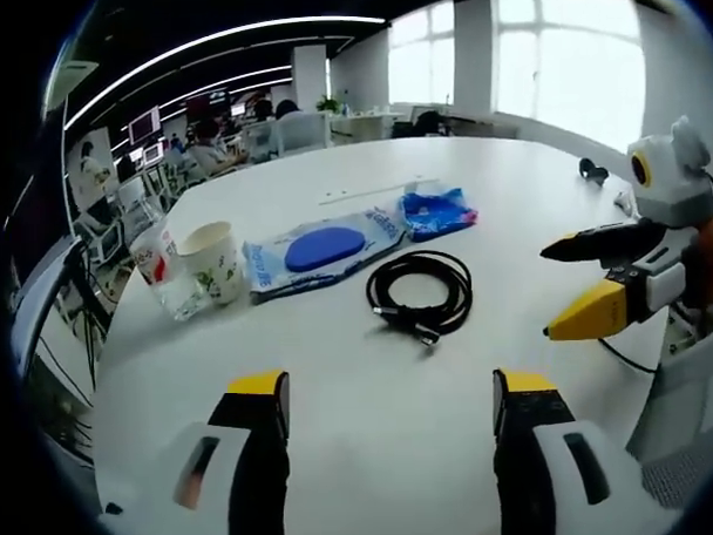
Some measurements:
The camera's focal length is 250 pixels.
(1) Need the closer of the blue snack packet @ (438,209) and the white table @ (371,449) to the camera.
Solution: the white table
(2) Let me check the distance from the white table @ (371,449) to the paper cup @ (215,262).
Solution: 23.2 cm
(3) In three-dimensional space, how far apart are the spot at pixel (317,105) and the spot at pixel (328,446)?
Solution: 396.6 cm
(4) How far from the camera would you say the spot at pixel (328,446) is?
Solution: 14.6 cm
(5) Pick the farther one: the thin white strip @ (382,191) or the paper cup @ (215,262).
Solution: the thin white strip
(6) depth of the spot at pixel (481,153)
Solution: 81.9 cm
